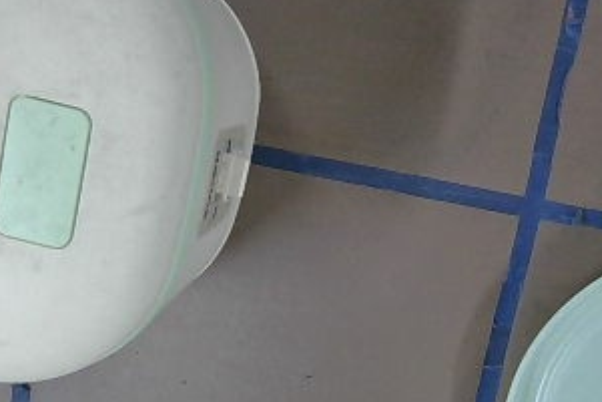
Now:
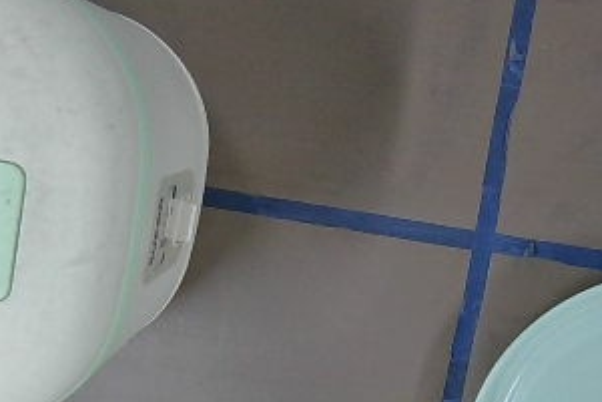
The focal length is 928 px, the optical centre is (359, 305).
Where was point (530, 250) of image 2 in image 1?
[579, 218]
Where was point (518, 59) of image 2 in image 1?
[575, 22]
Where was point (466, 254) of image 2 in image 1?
[513, 220]
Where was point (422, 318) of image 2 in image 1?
[466, 284]
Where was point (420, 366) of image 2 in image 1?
[462, 332]
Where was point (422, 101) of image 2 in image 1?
[475, 63]
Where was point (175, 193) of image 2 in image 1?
[229, 148]
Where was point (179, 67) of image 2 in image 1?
[233, 20]
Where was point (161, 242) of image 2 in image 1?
[215, 196]
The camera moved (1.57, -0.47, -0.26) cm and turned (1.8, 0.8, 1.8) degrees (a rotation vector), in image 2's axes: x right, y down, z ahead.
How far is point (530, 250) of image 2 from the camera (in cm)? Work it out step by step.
Match in image 1: (579, 218)
Lens distortion: small
Corrected for the turn = (579, 218) rotated by (-1.8, -0.8, -1.8) degrees = (562, 241)
Shift in x = 562 − 530 = 32 px
Pixels from centre = 562 − 359 = 203 px
Depth = (focal length × move right − pixels from centre × move ahead) / shift = (928 × 1.57 − 203 × (-0.26)) / 32 = (1456.96 − (-52.78)) / 32 = 1509.74 / 32 = 47.2 cm
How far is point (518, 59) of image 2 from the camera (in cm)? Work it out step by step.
Match in image 1: (575, 22)
Lens distortion: small
Corrected for the turn = (575, 22) rotated by (-1.8, -0.8, -1.8) degrees = (551, 48)
Shift in x = 551 − 518 = 33 px
Pixels from centre = 551 − 359 = 192 px
Depth = (focal length × move right − pixels from centre × move ahead) / shift = (928 × 1.57 − 192 × (-0.26)) / 33 = (1456.96 − (-49.92)) / 33 = 1506.88 / 33 = 45.7 cm
